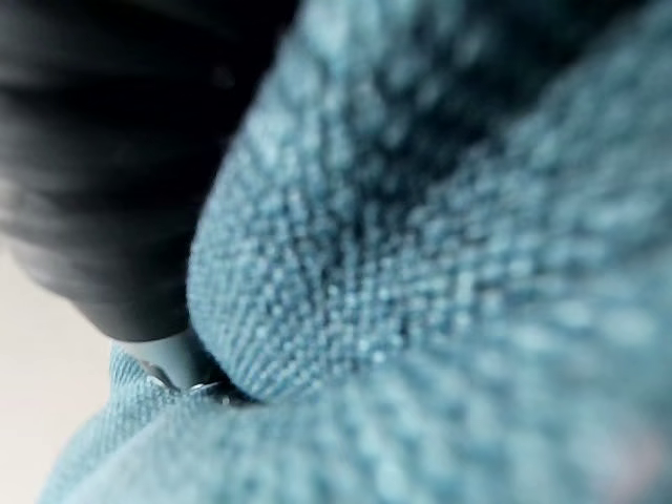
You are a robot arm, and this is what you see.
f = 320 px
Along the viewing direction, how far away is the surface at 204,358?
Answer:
7.5 centimeters
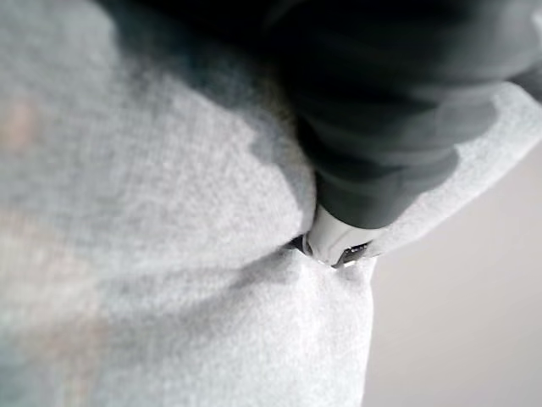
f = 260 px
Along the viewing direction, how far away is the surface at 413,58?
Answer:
4.3 centimeters
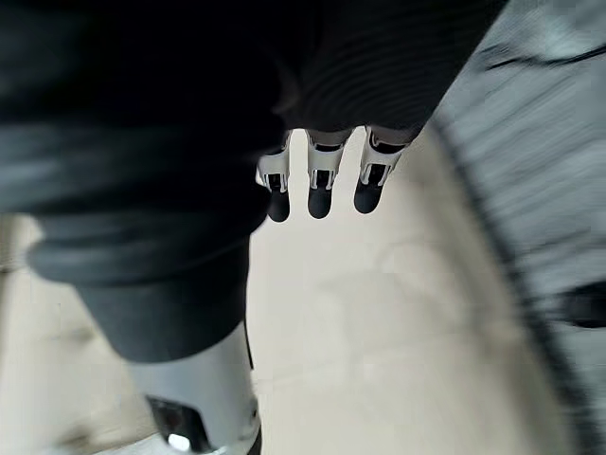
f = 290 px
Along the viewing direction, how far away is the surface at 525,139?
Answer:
48.7 centimeters
